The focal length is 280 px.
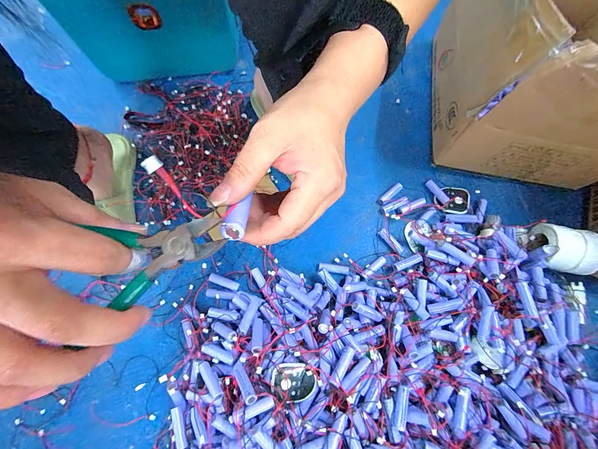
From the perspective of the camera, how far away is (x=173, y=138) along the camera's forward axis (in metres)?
0.530

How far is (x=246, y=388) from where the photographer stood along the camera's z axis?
0.332 m

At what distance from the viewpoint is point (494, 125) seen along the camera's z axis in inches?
15.51

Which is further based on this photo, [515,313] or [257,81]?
[257,81]

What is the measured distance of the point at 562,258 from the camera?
0.457 metres

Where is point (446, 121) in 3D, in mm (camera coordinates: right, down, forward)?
(249, -173, 472)

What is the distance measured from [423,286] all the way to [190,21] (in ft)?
1.913

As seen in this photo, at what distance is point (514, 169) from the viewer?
483 mm

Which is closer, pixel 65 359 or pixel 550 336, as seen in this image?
pixel 65 359

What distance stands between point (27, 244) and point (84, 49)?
0.571 m

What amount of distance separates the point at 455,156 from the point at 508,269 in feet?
0.639

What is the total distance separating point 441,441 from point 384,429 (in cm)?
7.4

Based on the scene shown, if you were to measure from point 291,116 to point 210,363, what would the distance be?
35.8cm

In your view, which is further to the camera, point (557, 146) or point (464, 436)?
point (557, 146)

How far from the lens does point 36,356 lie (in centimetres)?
12.1

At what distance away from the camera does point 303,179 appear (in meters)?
0.160

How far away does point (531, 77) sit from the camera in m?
0.328

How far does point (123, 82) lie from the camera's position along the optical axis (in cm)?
59.4

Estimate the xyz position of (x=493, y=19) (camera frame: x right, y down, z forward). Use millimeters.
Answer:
(261, -276, 376)

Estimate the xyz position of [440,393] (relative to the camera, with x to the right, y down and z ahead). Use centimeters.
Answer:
(19.0, 22.7, 37.5)

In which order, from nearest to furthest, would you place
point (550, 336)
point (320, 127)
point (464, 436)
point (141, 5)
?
1. point (320, 127)
2. point (464, 436)
3. point (550, 336)
4. point (141, 5)

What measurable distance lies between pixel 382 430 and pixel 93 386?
41.8 centimetres

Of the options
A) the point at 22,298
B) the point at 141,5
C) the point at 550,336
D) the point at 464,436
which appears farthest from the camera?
the point at 141,5
